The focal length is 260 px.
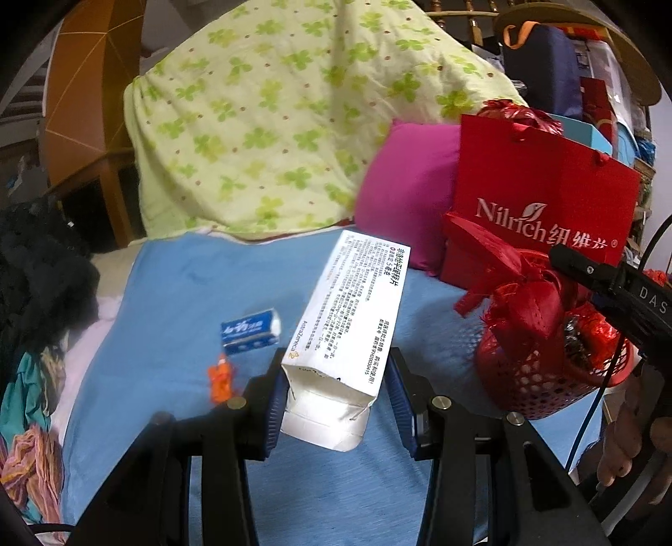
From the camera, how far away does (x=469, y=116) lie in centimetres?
29.3

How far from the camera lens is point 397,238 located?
22.09 inches

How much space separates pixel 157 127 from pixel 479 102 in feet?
3.634

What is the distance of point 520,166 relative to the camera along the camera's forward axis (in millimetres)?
270

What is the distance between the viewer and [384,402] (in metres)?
0.282

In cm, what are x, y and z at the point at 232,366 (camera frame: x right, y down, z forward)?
(-15.1, 11.8, 34.9)

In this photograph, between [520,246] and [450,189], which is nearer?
[520,246]

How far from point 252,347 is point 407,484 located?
0.283 m

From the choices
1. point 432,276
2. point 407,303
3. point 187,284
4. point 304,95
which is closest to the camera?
point 407,303

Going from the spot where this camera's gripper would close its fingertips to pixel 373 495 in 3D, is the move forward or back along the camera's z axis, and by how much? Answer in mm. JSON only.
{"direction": "forward", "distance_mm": 57}

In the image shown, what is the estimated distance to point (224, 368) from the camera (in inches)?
12.57

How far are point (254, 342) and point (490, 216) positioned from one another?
419 millimetres

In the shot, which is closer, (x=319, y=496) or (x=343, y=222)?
(x=319, y=496)

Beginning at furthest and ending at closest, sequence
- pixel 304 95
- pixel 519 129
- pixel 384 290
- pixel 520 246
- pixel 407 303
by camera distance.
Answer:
pixel 304 95 > pixel 407 303 > pixel 520 246 > pixel 519 129 > pixel 384 290

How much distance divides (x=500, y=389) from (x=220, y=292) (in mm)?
540

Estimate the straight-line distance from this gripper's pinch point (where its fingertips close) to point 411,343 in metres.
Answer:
0.261

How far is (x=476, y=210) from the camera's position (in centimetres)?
37.0

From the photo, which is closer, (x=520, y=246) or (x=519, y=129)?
(x=519, y=129)

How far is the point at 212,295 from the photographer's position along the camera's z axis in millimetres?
517

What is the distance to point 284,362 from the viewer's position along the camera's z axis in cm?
9.9

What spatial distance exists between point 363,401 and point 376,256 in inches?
3.17

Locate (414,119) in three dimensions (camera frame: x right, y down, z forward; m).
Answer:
(0.241, -0.505, 0.634)

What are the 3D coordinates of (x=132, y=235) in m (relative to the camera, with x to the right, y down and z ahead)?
(-0.817, -0.204, 0.786)

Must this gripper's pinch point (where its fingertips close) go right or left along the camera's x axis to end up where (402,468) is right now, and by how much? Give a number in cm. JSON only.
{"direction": "right", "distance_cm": 7.0}

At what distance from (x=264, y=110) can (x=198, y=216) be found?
1.625ft

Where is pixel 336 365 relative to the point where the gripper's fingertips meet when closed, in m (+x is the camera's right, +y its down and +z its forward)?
(0.001, -0.004, -0.034)

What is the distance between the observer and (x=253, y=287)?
1.744 feet
